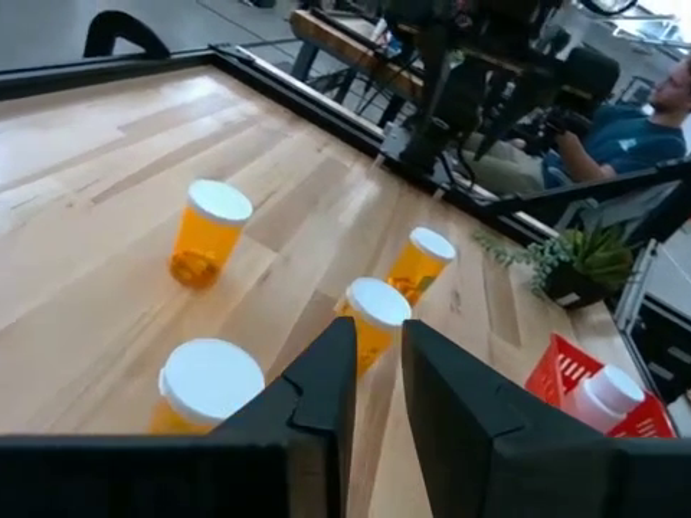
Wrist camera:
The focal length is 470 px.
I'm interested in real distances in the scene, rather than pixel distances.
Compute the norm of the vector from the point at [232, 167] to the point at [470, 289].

Approx. 30.3 centimetres

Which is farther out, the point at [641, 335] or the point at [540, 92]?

The point at [641, 335]

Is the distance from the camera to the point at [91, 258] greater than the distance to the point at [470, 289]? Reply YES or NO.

NO

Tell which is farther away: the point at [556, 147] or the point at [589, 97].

The point at [556, 147]

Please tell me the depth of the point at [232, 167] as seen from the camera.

Approx. 51.3 centimetres

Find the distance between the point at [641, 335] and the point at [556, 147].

Approx. 135.8 centimetres

